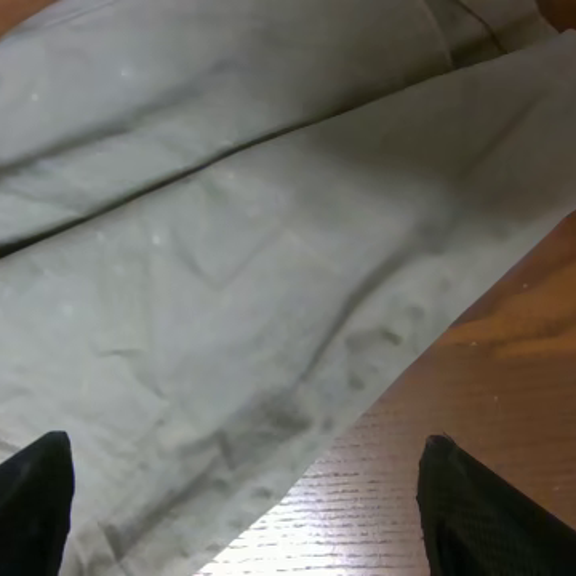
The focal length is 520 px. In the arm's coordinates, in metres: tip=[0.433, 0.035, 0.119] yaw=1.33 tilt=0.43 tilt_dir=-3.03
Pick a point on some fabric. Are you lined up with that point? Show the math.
Fabric: pixel (157, 237)
Where the gripper would land: (294, 359)
Error right in the picture ≈ -0.061 m
Error up in the picture ≈ 0.052 m
Picture right, in the arm's axes = (cos(yaw), sin(yaw)) = (cos(1.33), sin(1.33)) = (0.238, 0.971)
Picture up, in the arm's axes = (-sin(yaw), cos(yaw)) = (-0.971, 0.238)
Move = error right · picture right + error up · picture up = -0.061 · (0.238, 0.971) + 0.052 · (-0.971, 0.238) = (-0.065, -0.047) m
Goal = tip + move = (0.433, 0.035) + (-0.065, -0.047) = (0.368, -0.012) m
Length of the move = √((-0.065)² + (-0.047)²) = 0.080 m
Lined up (within 0.02 m)? 0.080 ≥ 0.02, so no
